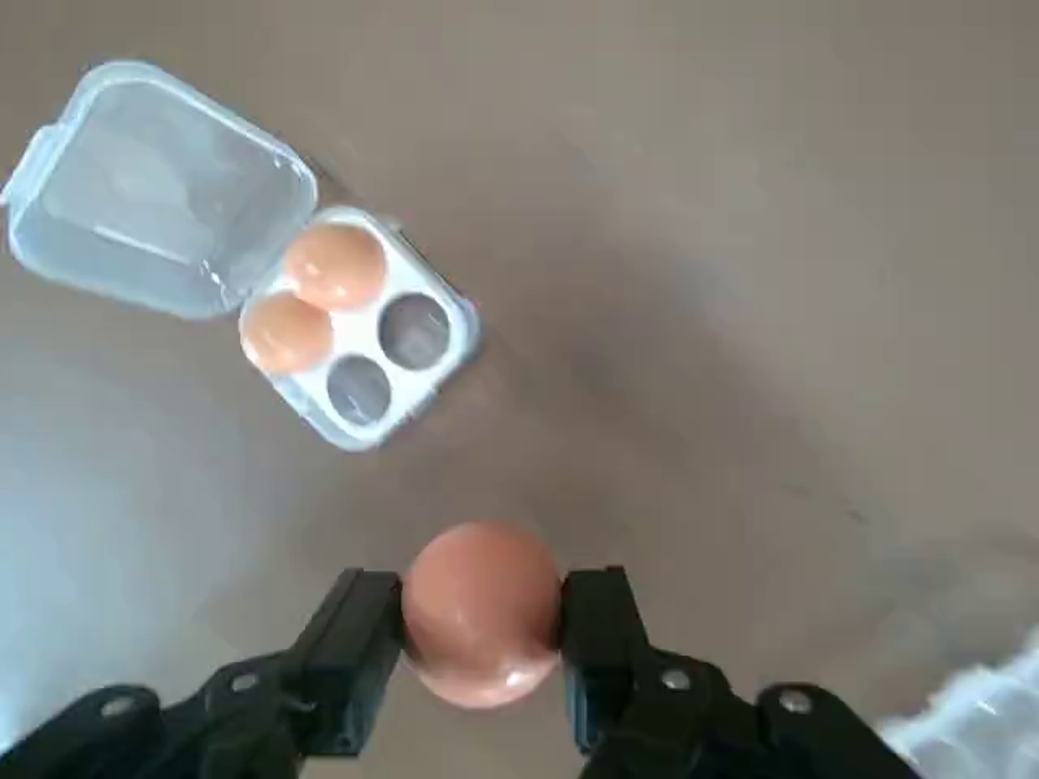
The orange-brown egg seen at (286, 333) measures 4.4 cm across.
The camera sees the orange-brown egg seen at (286, 333) at a depth of 31.2 cm.
